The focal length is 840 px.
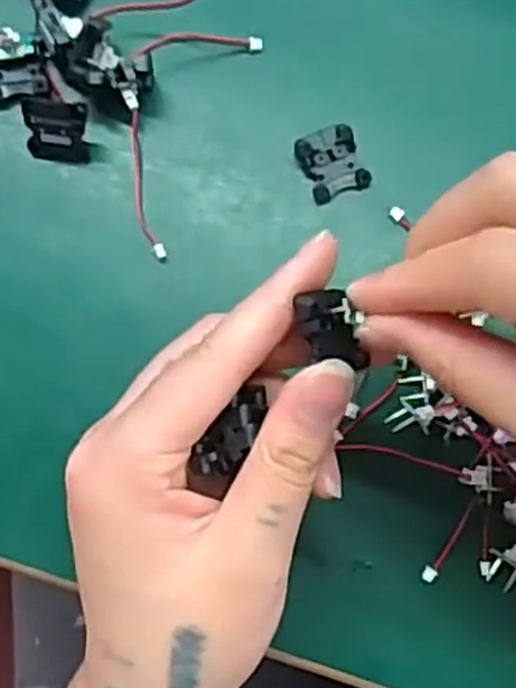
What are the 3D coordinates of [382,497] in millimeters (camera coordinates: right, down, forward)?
(42, 52, 281)

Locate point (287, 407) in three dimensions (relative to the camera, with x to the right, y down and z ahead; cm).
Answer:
(0.8, 1.7, 21.7)

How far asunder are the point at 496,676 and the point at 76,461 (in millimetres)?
160

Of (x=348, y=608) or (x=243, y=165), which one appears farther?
(x=243, y=165)

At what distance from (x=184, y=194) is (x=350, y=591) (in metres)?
0.149

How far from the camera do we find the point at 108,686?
22.7 centimetres

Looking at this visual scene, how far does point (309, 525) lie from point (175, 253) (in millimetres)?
105

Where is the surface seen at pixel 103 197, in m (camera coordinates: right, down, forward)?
(-0.054, -0.051, 0.302)

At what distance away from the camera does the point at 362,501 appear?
281mm

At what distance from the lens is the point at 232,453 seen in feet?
0.748

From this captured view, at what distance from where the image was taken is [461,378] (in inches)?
7.87

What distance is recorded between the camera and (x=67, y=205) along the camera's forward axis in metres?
0.302

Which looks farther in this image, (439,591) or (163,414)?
(439,591)

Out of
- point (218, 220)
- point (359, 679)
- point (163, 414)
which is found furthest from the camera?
point (218, 220)

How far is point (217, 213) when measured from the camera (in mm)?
299

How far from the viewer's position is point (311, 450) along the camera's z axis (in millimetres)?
219

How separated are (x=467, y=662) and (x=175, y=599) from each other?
0.379 ft

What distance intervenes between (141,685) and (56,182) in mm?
173

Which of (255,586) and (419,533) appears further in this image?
(419,533)

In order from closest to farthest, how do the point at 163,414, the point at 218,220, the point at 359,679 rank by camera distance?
1. the point at 163,414
2. the point at 359,679
3. the point at 218,220

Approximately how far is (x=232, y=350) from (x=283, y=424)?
0.92 inches

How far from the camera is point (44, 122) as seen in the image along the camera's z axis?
289 mm

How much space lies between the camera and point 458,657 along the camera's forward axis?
0.894 feet
